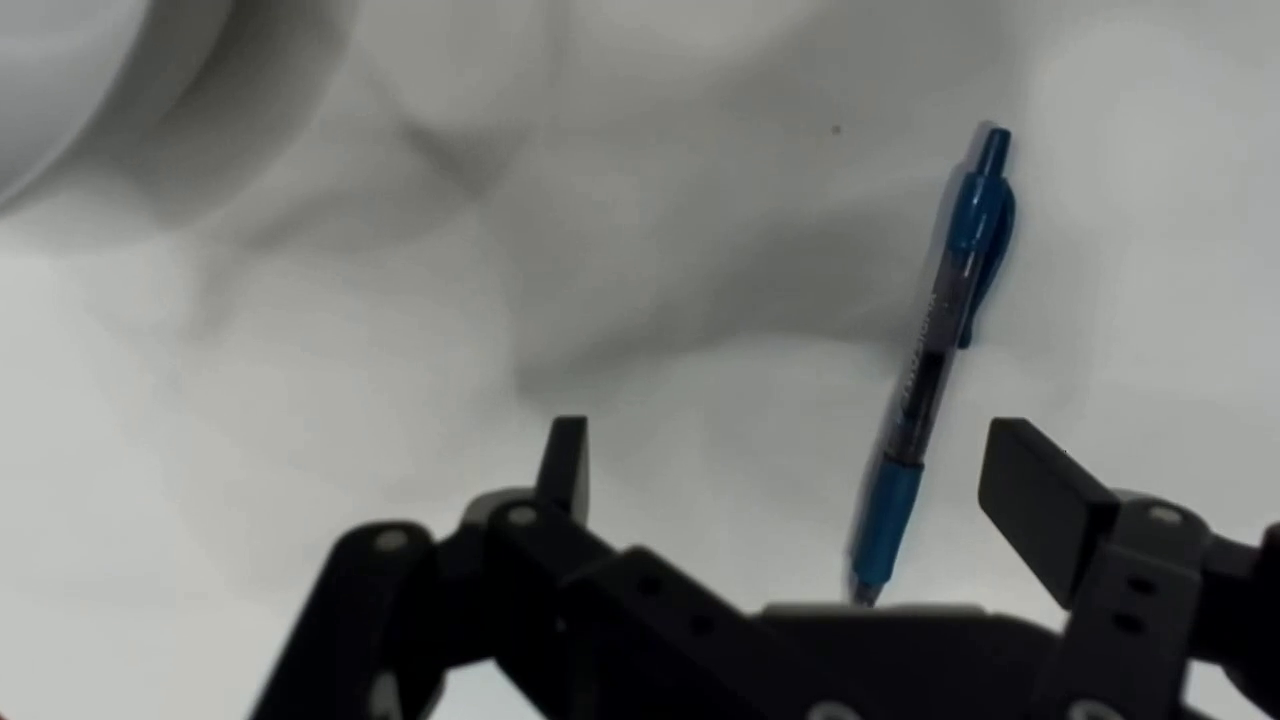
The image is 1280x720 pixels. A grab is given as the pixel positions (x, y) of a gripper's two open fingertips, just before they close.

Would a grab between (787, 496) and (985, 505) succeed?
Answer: Yes

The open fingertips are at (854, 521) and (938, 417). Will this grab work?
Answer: No

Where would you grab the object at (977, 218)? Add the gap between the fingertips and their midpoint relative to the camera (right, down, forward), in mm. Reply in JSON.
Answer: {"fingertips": [[829, 457], [961, 484]], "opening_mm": 39, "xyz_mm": [71, 31, 208]}

